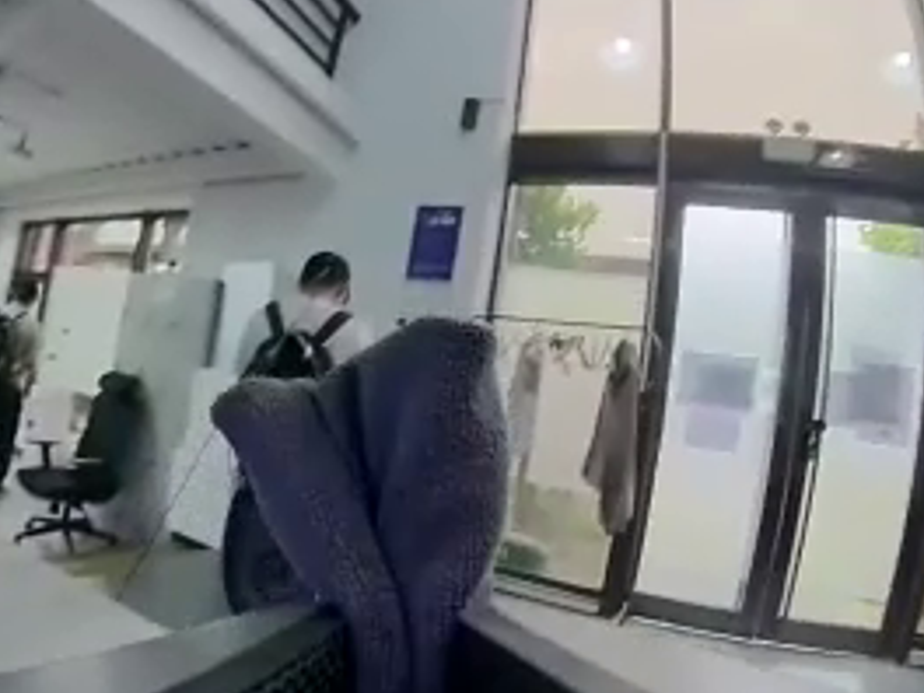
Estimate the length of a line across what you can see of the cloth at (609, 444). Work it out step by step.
True size ≈ 80.2 cm
Edge pixels: (607, 530), (613, 351)
Size in pixels = √((613 - 607)² + (530 - 351)²) = 179 px
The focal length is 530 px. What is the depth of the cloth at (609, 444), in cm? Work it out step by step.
Distance = focal length · true size / size in pixels = 530 · 80.2 / 179 = 237.5 cm
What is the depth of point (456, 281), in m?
2.888
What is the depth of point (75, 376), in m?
4.169
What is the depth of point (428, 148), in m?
3.067
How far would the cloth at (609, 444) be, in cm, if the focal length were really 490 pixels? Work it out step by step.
Distance = focal length · true size / size in pixels = 490 · 80.2 / 179 = 219.5 cm
